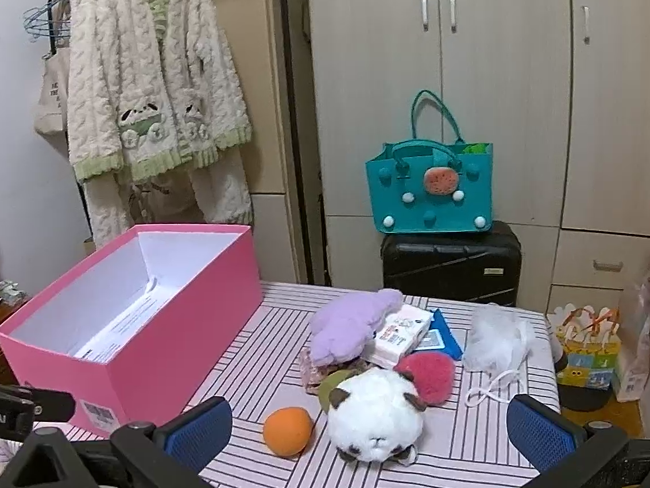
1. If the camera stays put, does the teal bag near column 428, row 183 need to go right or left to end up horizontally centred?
left
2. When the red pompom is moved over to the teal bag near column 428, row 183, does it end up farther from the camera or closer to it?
farther
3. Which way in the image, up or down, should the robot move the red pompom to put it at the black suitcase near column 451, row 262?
up
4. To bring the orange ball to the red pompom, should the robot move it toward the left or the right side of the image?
right
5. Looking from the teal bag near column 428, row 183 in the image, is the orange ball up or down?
down
